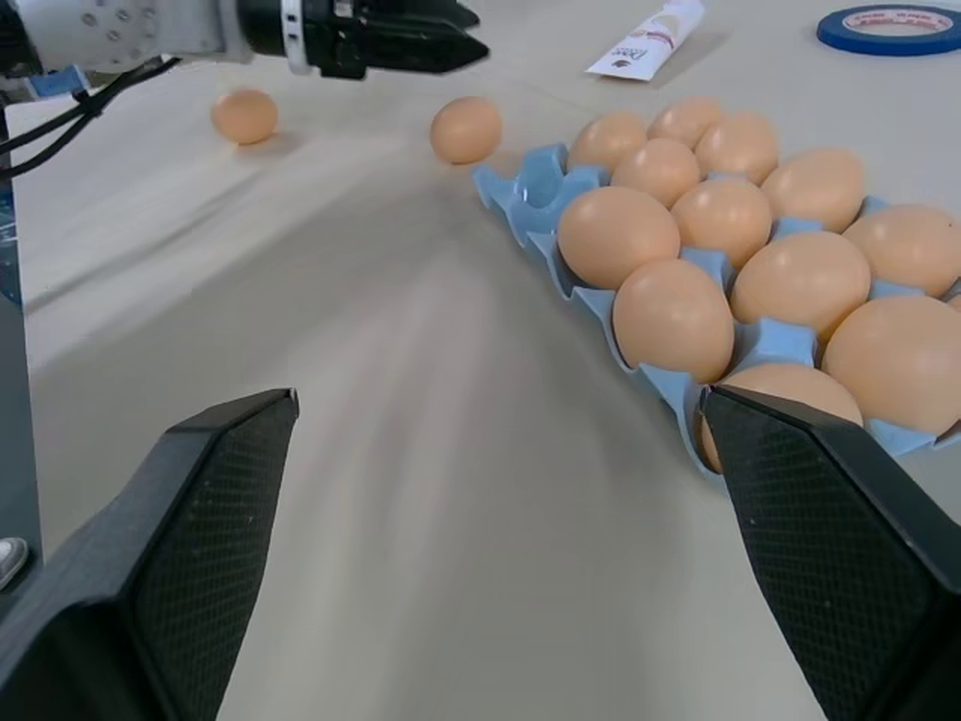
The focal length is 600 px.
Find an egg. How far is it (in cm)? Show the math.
Pixel: (671, 322)
Edges: (614, 302), (733, 331)
Span in the image = sqrt((733 - 614)**2 + (331 - 302)**2) = 122 px
Actual span ~ 4.2 cm
Depth = focal length * actual span / span in the image = 600 * 4.2 / 122 = 20.7 cm
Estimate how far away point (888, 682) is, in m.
0.060
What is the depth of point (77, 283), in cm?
33.8
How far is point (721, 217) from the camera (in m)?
0.242
